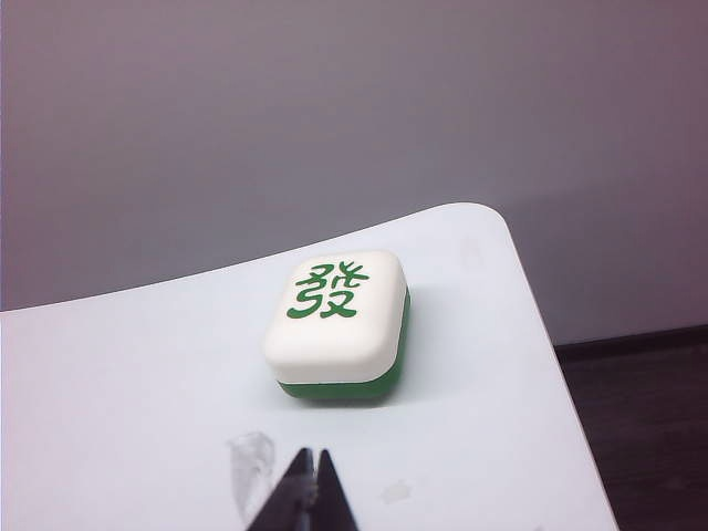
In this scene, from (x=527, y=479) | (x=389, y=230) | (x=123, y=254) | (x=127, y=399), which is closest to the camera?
(x=527, y=479)

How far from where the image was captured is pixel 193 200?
2.846 feet

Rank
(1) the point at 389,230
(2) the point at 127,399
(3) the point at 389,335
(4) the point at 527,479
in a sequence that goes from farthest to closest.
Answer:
(1) the point at 389,230
(2) the point at 127,399
(3) the point at 389,335
(4) the point at 527,479

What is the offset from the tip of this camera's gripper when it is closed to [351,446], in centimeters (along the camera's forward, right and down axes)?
(22.2, 0.3, 7.8)

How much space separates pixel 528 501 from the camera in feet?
0.87

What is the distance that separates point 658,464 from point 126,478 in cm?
99.9

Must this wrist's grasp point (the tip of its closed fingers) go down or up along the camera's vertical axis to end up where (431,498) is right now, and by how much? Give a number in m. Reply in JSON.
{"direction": "down", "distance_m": 0.093}

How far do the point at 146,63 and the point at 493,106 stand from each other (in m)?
0.50

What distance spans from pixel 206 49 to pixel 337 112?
20.1cm

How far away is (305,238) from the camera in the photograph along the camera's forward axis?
0.92 meters

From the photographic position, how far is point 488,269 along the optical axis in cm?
40.3

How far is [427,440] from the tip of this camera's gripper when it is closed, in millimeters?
228

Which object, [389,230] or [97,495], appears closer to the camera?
[97,495]

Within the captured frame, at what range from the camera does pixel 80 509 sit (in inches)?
13.18

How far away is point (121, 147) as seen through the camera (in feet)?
2.63

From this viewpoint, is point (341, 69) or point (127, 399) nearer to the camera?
point (127, 399)

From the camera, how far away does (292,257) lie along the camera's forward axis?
1.604 feet

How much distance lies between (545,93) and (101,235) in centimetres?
78.7

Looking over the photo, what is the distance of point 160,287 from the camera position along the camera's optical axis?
0.51 metres

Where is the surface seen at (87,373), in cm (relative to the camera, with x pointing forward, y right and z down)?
(43.9, -23.7, 9.5)

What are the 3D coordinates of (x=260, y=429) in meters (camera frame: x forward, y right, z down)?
(0.346, -0.068, 0.114)

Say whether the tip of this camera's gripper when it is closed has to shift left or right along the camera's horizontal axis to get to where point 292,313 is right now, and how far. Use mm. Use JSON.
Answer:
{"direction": "left", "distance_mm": 36}

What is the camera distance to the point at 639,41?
68.2 centimetres

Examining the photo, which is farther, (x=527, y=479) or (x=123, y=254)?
(x=123, y=254)

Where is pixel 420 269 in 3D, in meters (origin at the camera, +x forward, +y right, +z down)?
(0.425, 0.051, 0.005)

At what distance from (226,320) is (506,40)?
53.2 centimetres

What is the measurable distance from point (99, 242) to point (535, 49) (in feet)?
2.63
